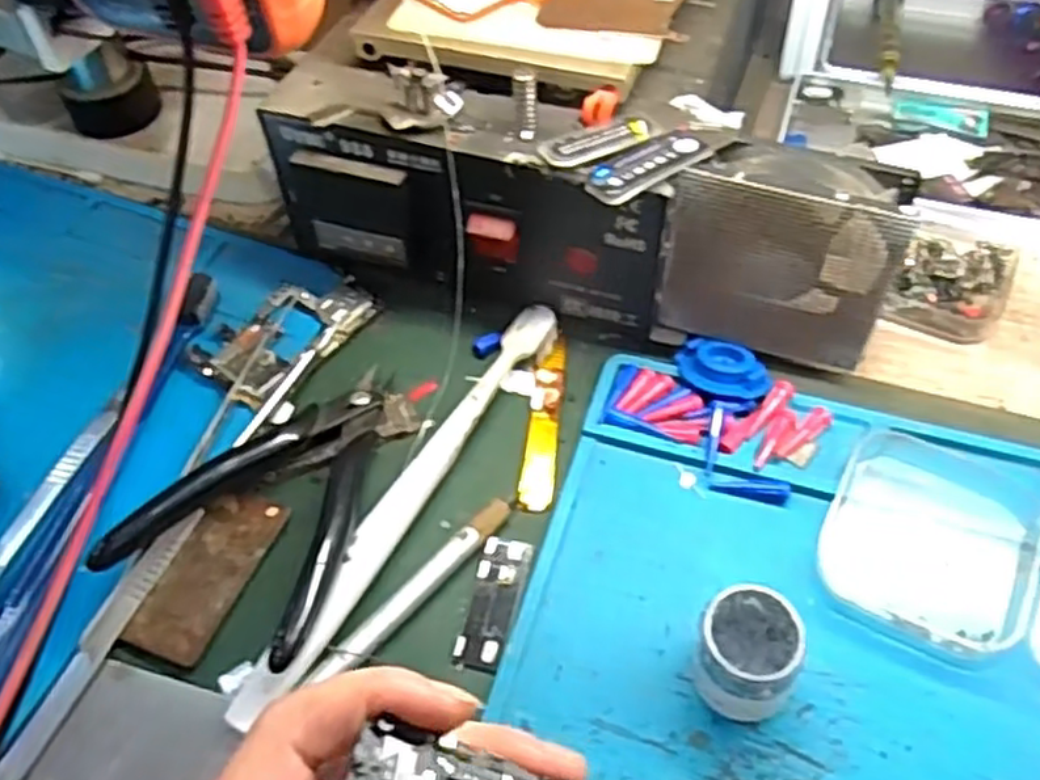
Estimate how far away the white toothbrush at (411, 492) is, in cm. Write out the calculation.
Edge pixels: (549, 309), (236, 730)
Physical size across the view ≈ 18.8 cm
Size in pixels = √((549 − 236)² + (730 − 309)²) = 525 px
Focal length ≈ 880 px
Depth = focal length × physical size ÷ size in pixels = 880 × 18.8 ÷ 525 = 31.5 cm
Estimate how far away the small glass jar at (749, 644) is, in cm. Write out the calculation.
Edge pixels: (749, 584), (749, 723)
Physical size across the view ≈ 4.1 cm
Size in pixels = 723 − 584 = 139 px
Depth = focal length × physical size ÷ size in pixels = 880 × 4.1 ÷ 139 = 26.0 cm
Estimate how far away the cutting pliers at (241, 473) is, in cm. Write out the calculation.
Edge pixels: (93, 546), (408, 403)
Physical size across the view ≈ 12.1 cm
Size in pixels = √((408 − 93)² + (546 − 403)²) = 346 px
Depth = focal length × physical size ÷ size in pixels = 880 × 12.1 ÷ 346 = 30.8 cm
